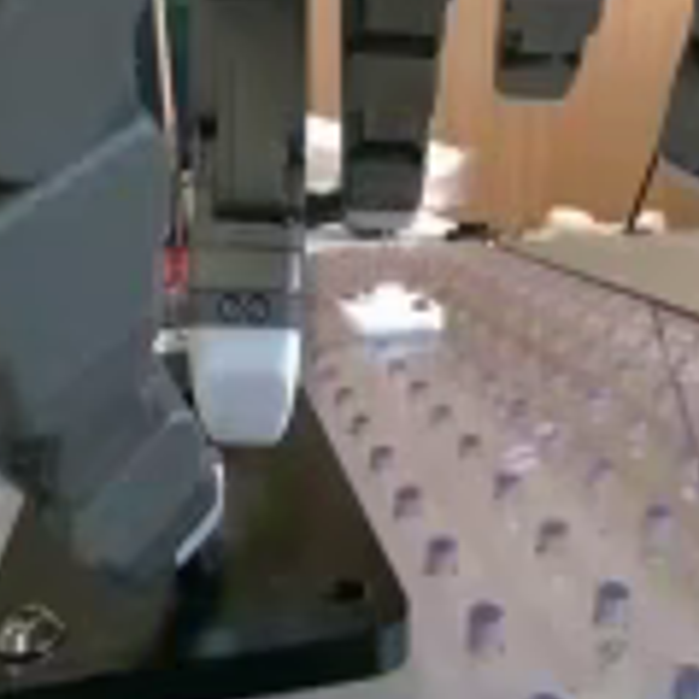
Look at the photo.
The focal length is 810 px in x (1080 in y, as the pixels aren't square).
depth from camera for the black bar at pixel (284,596)
Measure in centimetres. Number only.
13.4
depth from camera for pixel (466,55)
Measure in centimetres. Number only.
278.3
depth from camera for pixel (208,625)
Measure in centimetres. Number only.
12.7
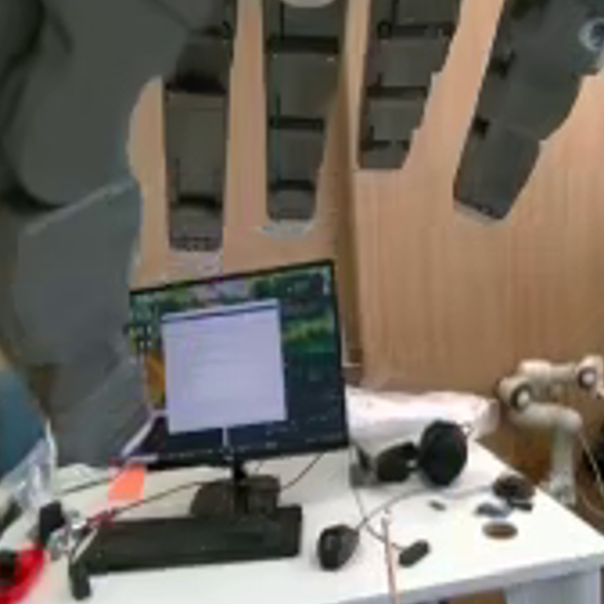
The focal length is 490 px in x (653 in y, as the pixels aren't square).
depth from camera for the monitor at pixel (231,379)
Measure in centimetres. Number only.
111.3
depth from camera for pixel (332,336)
Measure in centimetres. Number only.
110.9
depth from camera for pixel (548,469)
Measure in centimetres. Number only.
279.4
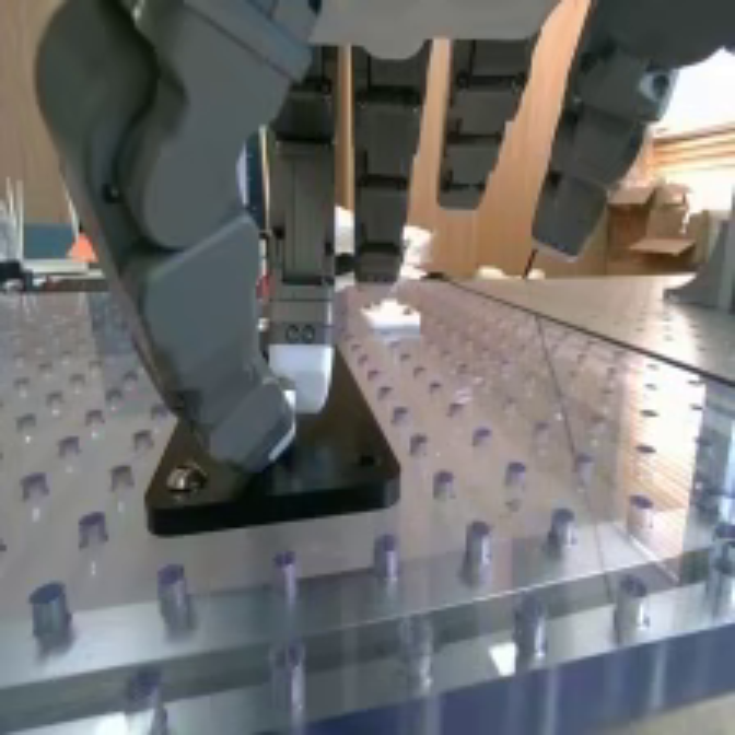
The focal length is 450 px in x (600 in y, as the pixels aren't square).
depth from camera for the smaller nut at pixel (185,480)
Measure in centimetres. Number only.
12.1
depth from camera for pixel (342,513)
Measure in centimetres. Number only.
12.3
depth from camera for pixel (546,608)
Measure in centimetres. Number only.
9.5
